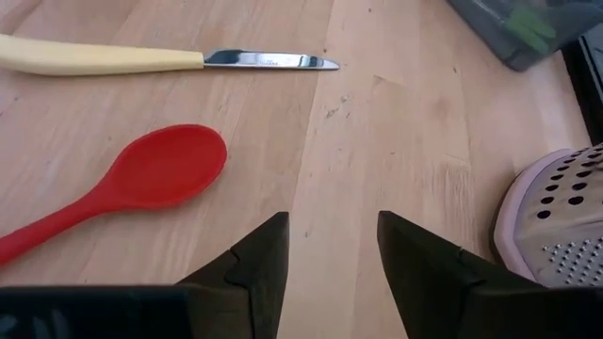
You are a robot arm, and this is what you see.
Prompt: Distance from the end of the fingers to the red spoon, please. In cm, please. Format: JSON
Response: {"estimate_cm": 10}

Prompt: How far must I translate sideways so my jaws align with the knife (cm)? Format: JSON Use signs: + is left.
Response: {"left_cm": 16}

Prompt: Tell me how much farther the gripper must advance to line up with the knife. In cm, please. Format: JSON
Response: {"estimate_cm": 8}

